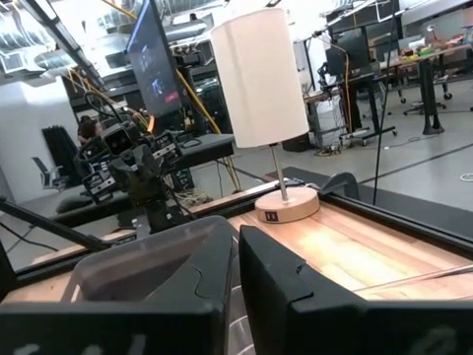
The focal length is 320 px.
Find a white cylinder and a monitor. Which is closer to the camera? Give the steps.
White cylinder: pixel (252, 45), depth ≈ 58.3 cm
Monitor: pixel (152, 60), depth ≈ 120.6 cm
Depths: 58.3 < 120.6
Closer: white cylinder
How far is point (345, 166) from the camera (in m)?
3.468
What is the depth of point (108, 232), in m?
0.956
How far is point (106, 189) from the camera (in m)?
0.592
